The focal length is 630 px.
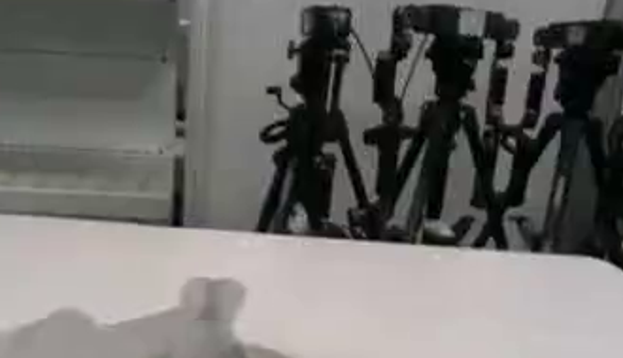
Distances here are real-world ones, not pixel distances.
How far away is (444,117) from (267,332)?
87.6 cm

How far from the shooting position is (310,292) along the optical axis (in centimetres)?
52.0

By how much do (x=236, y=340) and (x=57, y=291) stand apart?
16.5 centimetres

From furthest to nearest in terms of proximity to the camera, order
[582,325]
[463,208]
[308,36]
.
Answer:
1. [463,208]
2. [308,36]
3. [582,325]

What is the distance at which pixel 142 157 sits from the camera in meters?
1.354

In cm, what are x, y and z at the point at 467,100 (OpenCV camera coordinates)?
(33.9, -16.7, 143.4)

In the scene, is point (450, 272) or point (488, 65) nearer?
point (450, 272)

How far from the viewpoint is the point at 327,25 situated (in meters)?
1.071

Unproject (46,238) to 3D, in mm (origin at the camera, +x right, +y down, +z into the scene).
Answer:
(-262, 58, 597)

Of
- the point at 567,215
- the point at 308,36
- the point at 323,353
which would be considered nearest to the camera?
the point at 323,353

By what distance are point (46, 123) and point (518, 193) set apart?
1052 millimetres

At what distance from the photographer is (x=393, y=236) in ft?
3.997

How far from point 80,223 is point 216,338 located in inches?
12.64

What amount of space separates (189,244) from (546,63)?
1080 millimetres

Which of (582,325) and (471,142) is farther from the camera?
(471,142)

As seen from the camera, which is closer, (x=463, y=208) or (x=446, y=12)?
(x=446, y=12)

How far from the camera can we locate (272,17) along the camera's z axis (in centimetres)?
154.7

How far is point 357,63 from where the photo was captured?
160.7 centimetres

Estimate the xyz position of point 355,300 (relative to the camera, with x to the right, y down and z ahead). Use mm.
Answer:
(36, 101, 516)

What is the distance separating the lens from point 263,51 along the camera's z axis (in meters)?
1.550

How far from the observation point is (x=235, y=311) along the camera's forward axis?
0.461 metres

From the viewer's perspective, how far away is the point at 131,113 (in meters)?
1.377

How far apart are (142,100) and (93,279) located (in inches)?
36.48
